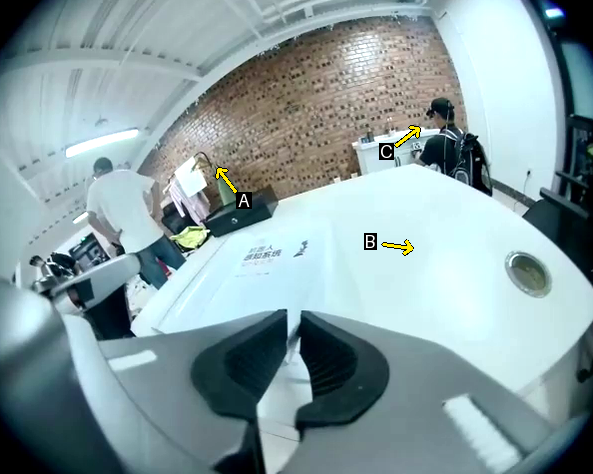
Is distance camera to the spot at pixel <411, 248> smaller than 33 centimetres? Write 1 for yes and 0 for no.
1
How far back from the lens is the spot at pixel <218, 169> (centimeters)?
181
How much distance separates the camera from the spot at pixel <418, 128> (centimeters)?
135
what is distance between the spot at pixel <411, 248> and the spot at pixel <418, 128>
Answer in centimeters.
232
